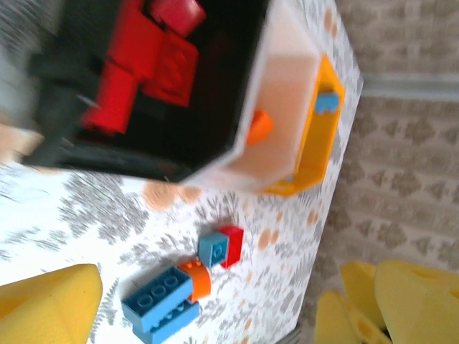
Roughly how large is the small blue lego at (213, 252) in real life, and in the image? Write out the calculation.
Real span: about 3.8 cm
Edge pixels: (213, 233), (213, 265)
Span in pixels = 265 - 233 = 32 px
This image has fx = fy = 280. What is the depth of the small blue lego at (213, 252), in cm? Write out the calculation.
Depth = focal length * real span / span in pixels = 280 * 3.8 / 32 = 33.2 cm
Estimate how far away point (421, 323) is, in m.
0.072
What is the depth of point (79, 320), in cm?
8.2
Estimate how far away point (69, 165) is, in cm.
16.3
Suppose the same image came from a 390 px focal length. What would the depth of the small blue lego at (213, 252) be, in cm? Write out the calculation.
Depth = focal length * real span / span in pixels = 390 * 3.8 / 32 = 46.3 cm
